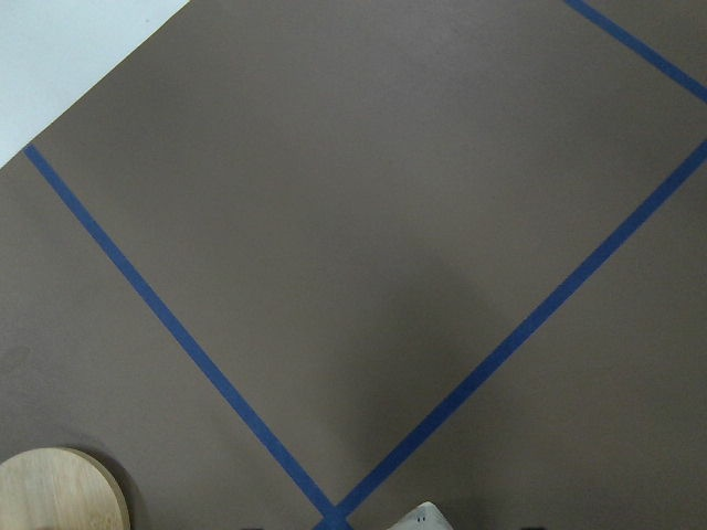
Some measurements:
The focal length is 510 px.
From where this photo was taken, how far away is the spot at pixel (322, 202)?
A: 823mm
B: 388mm
C: 1198mm
D: 565mm
Answer: B
Camera distance of the spot at pixel (108, 52)?
A: 968mm
B: 2097mm
C: 447mm
Answer: C
Guess how far the spot at pixel (39, 177) is from the lens.
A: 77mm
B: 241mm
C: 428mm
D: 136mm
Answer: C
Need depth of the spot at pixel (625, 375) from the camera.
A: 332mm
B: 501mm
C: 756mm
D: 220mm
Answer: A
